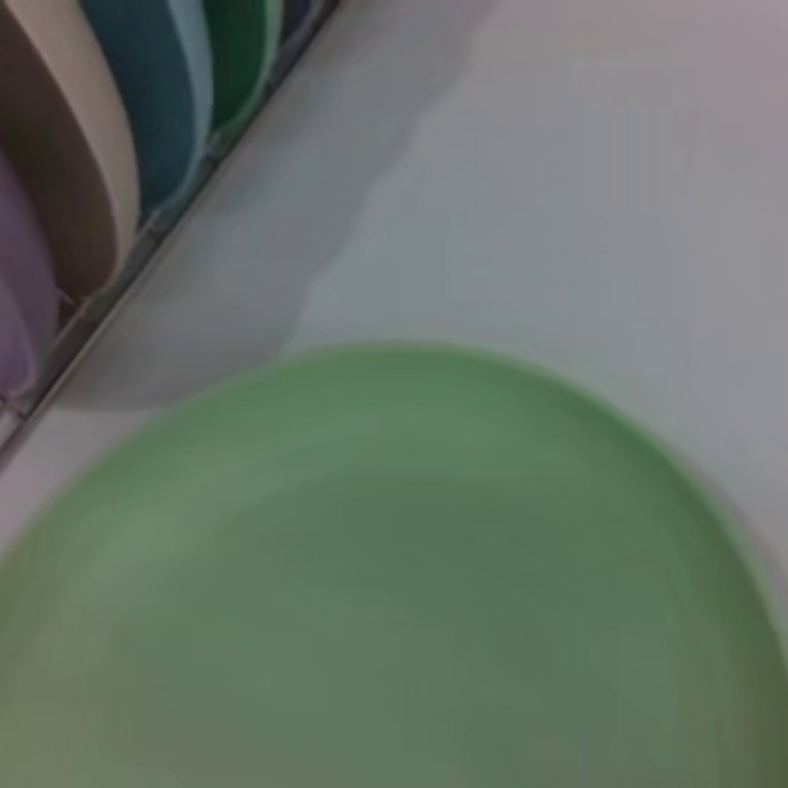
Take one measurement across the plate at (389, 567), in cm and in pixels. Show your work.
Actual size ≈ 21.4 cm
Opposite edges: (2, 567), (746, 567)
Size in the image = 746 − 2 = 744 px
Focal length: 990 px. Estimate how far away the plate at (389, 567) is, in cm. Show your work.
Depth = focal length × actual size / size in the image = 990 × 21.4 / 744 = 28.5 cm
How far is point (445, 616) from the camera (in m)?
0.283
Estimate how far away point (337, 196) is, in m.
0.346
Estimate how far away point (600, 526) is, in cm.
28.3
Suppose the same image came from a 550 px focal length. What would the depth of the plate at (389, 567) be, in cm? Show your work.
Depth = focal length × actual size / size in the image = 550 × 21.4 / 744 = 15.8 cm
